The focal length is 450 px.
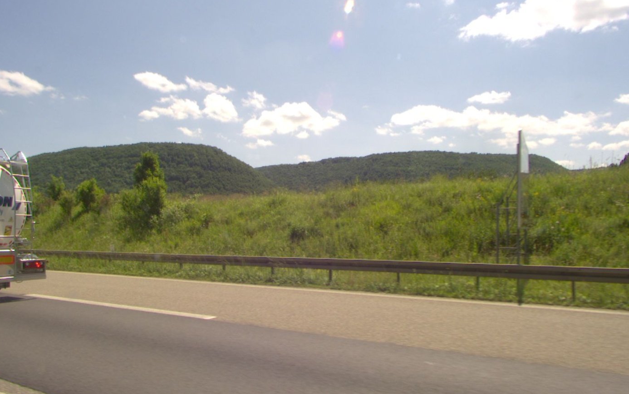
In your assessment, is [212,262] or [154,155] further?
[154,155]

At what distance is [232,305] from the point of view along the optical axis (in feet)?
30.2

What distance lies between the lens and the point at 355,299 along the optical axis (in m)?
10.2

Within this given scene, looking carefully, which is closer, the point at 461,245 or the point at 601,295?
the point at 601,295

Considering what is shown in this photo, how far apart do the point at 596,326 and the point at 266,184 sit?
17.0 metres

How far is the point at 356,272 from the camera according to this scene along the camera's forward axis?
41.9 feet

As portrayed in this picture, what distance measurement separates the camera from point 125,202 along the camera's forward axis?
26.3m

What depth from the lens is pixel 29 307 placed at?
28.7 ft

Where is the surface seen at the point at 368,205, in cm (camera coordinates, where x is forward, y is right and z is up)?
(1880, 223, -34)

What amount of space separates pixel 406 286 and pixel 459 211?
18.7ft

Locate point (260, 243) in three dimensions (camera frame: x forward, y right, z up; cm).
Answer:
(1832, -225, -187)

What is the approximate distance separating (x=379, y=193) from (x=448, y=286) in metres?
8.90

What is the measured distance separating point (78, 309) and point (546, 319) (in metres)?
8.76

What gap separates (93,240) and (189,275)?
11371 mm

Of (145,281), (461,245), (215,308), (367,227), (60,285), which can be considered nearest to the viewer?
(215,308)

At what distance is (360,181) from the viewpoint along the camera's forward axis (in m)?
20.5

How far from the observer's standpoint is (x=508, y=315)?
836cm

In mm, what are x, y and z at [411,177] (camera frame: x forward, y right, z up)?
(21829, 4665, 882)

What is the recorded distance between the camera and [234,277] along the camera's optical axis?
545 inches

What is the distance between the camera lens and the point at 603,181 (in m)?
15.5

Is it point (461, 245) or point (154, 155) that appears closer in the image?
point (461, 245)

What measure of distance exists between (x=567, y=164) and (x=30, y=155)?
17788 mm

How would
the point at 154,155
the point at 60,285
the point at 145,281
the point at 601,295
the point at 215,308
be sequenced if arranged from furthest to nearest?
the point at 154,155, the point at 145,281, the point at 60,285, the point at 601,295, the point at 215,308
